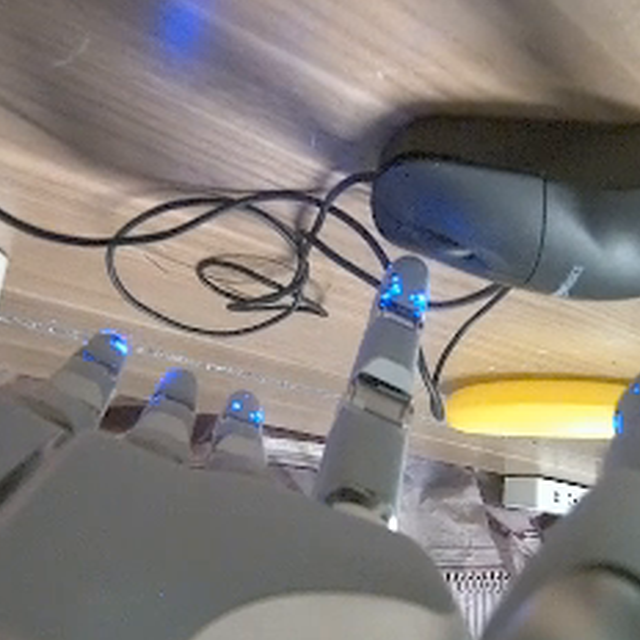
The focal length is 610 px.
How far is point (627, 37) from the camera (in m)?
0.133
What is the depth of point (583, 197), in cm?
15.2
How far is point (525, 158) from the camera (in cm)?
15.4
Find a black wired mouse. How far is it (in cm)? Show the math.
Pixel: (583, 211)
Opposite edges: (558, 295), (568, 121)
Size in the image = √((568 − 558)² + (295 − 121)²) = 174 px
Actual size ≈ 4.5 cm
Depth = focal length × actual size ÷ size in the image = 610 × 4.5 ÷ 174 = 15.8 cm
